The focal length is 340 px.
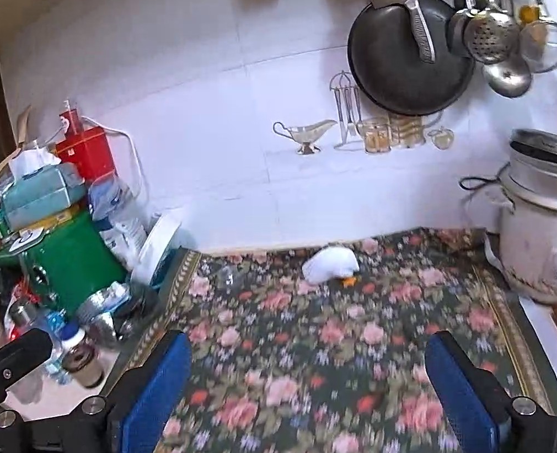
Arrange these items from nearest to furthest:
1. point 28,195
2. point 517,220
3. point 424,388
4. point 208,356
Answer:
1. point 424,388
2. point 517,220
3. point 208,356
4. point 28,195

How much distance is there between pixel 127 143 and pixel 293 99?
17.43 inches

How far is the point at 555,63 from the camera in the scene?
425 millimetres

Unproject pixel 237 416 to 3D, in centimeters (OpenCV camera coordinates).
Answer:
(-6.5, 27.6, 43.7)

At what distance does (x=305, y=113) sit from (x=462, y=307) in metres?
0.49

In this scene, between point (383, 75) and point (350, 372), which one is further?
point (383, 75)

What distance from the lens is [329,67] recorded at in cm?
61.4

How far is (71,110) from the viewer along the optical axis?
73.0cm

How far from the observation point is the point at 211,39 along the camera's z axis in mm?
637

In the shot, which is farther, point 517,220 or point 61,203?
point 61,203

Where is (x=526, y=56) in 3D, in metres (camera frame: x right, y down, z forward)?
(0.440, -0.324, 0.437)

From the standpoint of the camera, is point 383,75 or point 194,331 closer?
point 383,75

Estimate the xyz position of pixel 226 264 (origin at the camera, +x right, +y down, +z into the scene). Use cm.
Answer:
(-13.2, 9.5, 84.5)

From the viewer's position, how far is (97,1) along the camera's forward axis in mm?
634

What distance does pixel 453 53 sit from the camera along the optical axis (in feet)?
1.58

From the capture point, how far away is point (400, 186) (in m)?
0.69

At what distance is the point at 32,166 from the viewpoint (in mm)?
658

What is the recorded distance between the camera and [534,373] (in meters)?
0.35

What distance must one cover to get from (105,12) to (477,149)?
0.93m

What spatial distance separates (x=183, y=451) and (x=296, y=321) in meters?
0.31

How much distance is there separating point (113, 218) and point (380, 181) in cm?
58.8

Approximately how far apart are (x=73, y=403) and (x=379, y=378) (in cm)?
56.6

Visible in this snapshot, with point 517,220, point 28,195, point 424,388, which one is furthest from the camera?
point 28,195
